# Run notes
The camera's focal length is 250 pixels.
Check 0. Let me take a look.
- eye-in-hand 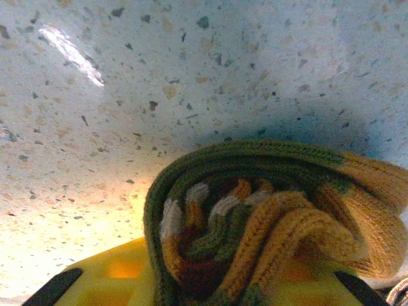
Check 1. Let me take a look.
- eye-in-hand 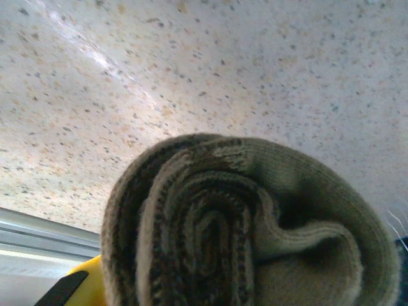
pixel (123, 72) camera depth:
12.4 cm
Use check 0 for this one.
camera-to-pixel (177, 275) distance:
6.6 cm
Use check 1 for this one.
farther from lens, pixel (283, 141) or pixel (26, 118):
pixel (283, 141)
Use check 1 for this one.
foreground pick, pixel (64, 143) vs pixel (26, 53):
pixel (26, 53)
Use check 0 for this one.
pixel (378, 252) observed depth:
7.9 cm
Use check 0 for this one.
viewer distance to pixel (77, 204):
10.2 cm
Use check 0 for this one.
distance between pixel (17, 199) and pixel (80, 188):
2.6 cm
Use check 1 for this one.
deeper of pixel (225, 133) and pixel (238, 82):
pixel (225, 133)
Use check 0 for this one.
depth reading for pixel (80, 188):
9.4 cm
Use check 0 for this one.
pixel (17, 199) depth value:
9.6 cm
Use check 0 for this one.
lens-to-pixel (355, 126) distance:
8.5 cm
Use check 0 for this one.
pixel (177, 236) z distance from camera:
7.2 cm
